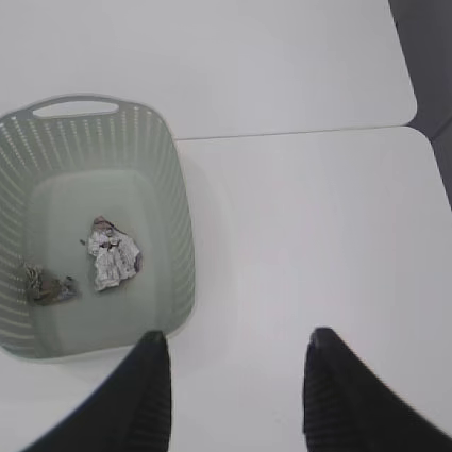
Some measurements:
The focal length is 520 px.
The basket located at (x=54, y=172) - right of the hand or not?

No.

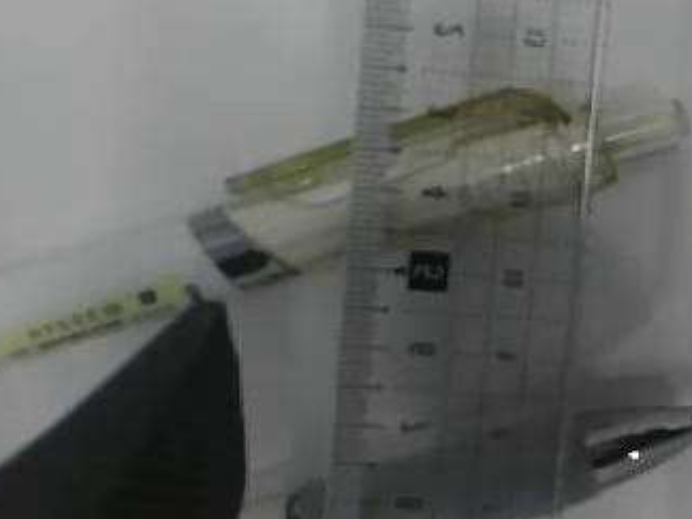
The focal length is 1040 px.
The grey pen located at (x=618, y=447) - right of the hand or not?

Yes.

